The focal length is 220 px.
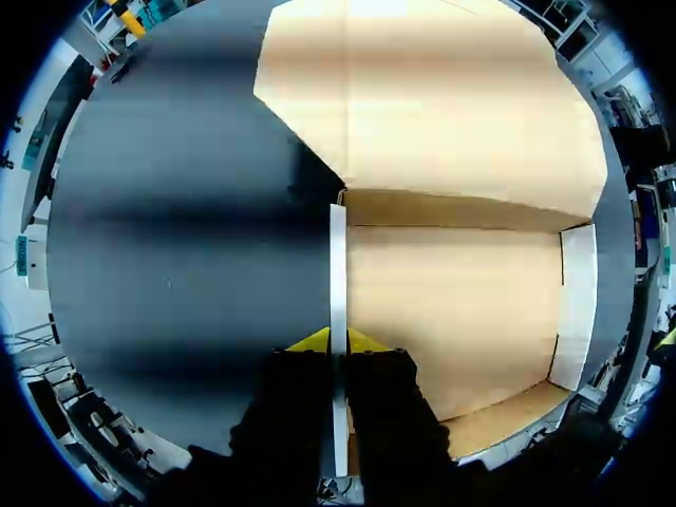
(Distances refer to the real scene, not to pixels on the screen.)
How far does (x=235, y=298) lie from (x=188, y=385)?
0.089 metres

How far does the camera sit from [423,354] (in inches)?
4.44

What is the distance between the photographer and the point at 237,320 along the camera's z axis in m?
0.117

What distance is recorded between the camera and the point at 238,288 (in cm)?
11.8

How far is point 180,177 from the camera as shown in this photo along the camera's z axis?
12.3 centimetres

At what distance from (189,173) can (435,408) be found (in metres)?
0.231

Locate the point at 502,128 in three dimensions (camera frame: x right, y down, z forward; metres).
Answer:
(0.129, -0.095, 0.123)

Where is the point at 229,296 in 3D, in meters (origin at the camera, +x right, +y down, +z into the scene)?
(-0.065, 0.028, 0.118)

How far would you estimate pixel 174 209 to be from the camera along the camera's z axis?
4.78 inches

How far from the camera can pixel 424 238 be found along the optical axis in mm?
115

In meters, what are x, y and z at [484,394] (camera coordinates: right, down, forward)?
(0.105, 0.107, 0.110)

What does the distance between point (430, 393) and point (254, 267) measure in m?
0.134

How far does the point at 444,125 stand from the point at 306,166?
97 mm

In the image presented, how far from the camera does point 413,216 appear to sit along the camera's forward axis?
0.370 feet

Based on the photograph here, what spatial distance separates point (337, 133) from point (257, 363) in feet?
0.482

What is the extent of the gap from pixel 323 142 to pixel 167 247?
0.411ft

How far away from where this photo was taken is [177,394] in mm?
113

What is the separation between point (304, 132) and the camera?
4.82 inches
